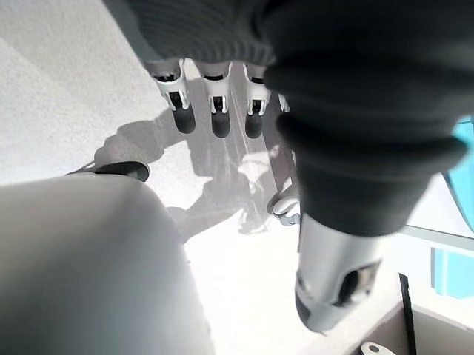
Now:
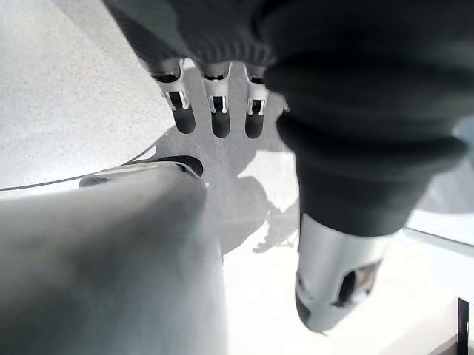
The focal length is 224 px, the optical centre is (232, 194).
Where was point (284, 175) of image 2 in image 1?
[229, 173]
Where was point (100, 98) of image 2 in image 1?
[37, 113]
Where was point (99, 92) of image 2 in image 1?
[36, 107]
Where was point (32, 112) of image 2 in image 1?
out of view
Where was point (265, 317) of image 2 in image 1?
[225, 304]
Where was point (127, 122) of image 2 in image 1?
[68, 133]
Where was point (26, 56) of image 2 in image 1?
out of view
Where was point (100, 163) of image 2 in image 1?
[43, 174]
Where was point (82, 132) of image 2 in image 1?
[22, 146]
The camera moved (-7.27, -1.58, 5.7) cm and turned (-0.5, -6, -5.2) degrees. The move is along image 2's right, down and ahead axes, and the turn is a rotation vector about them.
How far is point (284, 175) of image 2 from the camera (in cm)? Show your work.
In image 1: (229, 173)
Lens distortion: small
Corrected for the turn = (229, 173) rotated by (0.5, 6, 5.2) degrees = (255, 172)
Shift in x = 255 - 284 = -29 px
Pixels from centre = 255 - 232 = 23 px
Depth = (focal length × move right - pixels from centre × move ahead) / shift = (224 × (-7.27) - 23 × 5.7) / (-29) = (-1628.48 - 131.1) / (-29) = -1759.58 / (-29) = 60.7 cm
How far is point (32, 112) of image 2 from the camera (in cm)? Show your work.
In image 1: out of view, so can't triangulate
Depth ≈ 42.7 cm
